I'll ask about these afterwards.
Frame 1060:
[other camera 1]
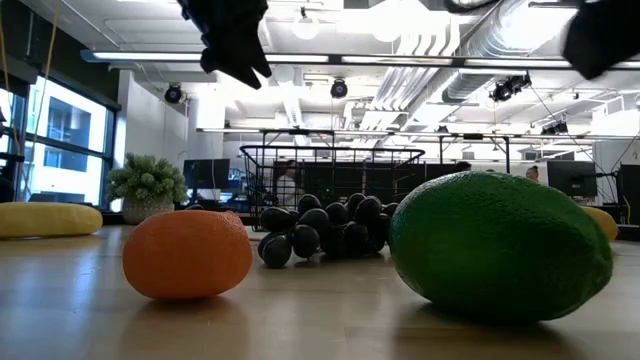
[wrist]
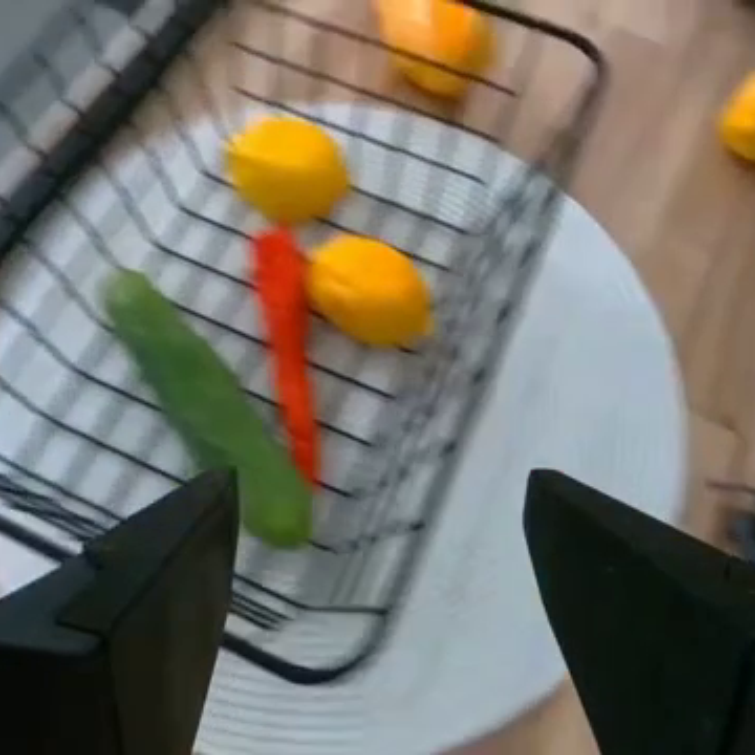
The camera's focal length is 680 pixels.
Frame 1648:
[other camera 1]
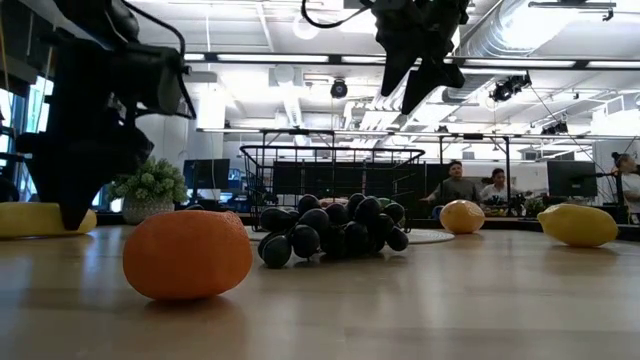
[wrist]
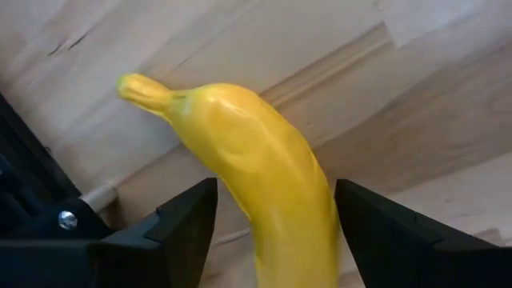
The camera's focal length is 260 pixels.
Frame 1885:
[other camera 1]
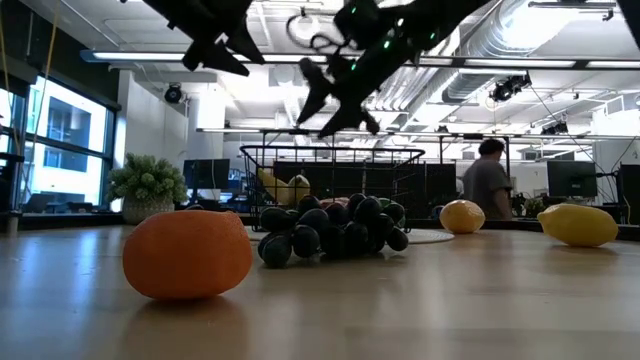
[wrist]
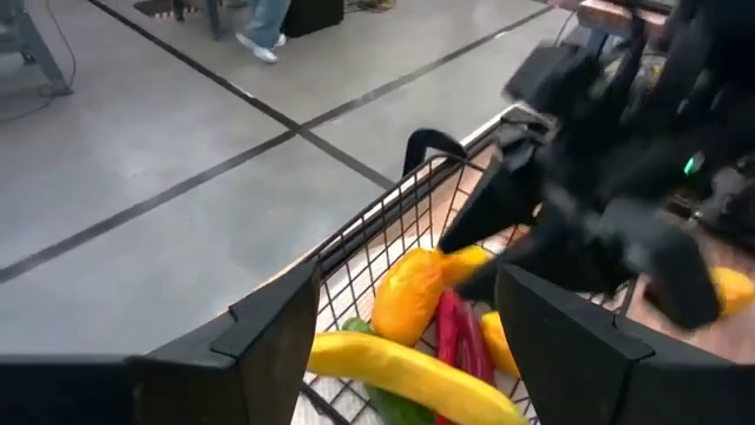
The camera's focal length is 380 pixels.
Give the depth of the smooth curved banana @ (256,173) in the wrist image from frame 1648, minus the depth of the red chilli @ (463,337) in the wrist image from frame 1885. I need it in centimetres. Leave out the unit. -27.5
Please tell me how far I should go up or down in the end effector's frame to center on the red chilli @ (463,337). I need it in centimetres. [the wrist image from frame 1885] down: 18.1
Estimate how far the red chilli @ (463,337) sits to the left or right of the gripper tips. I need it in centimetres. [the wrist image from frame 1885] right: 7.1
